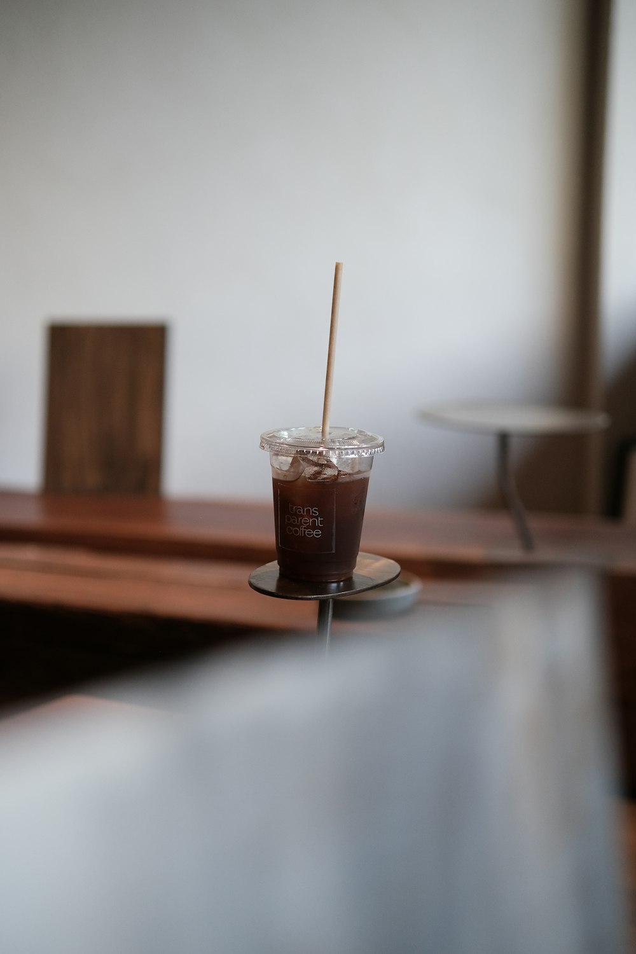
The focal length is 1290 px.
1. Set the gripper width for the wooden board panel: how wide is it (mm)? No need to be exact. Leave out the unit.
208
2. How much does the iced coffee drink measure along its longest side (mm)? No need to be exact. Leave out the unit.
117
3. As seen in the photo, which lies farther from the camera: the wooden board panel or the iced coffee drink?
wooden board panel
4. Roughly how long would you say the plastic dome lid is (mm)? No need to be exact. Leave out the unit.
94
5. Distance between the iced coffee drink at pixel column 319, row 498 and the wooden straw at pixel column 332, row 353 please
I need it in mm. No need to be exact. Leave out the unit.
110
